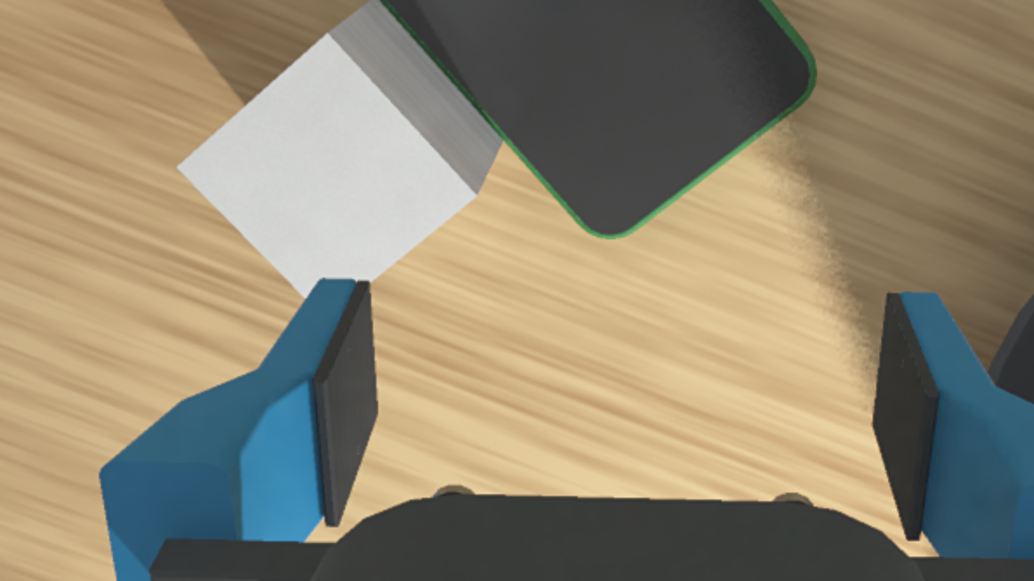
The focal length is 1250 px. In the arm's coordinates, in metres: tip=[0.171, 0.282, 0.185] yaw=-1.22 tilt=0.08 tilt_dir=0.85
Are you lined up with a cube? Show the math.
Cube: pixel (347, 155)
Going straight down, the gripper lands at: (654, 91)
Error right in the picture ~ -0.069 m
Error up in the picture ~ -0.007 m
Picture right, in the arm's axes = (cos(yaw), sin(yaw)) = (cos(-1.22), sin(-1.22)) = (0.344, -0.939)
Picture up, in the arm's axes = (-sin(yaw), cos(yaw)) = (0.939, 0.344)
Move = error right * picture right + error up * picture up = -0.069 * (0.344, -0.939) + (-0.007) * (0.939, 0.344) = (-0.030, 0.062) m
Target = tip + move = (0.171, 0.282) + (-0.030, 0.062) = (0.141, 0.344) m
Distance to move = sqrt((-0.030)**2 + 0.062**2) = 0.069 m
Lined up (within 0.02 m)? 0.069 >= 0.02, so no
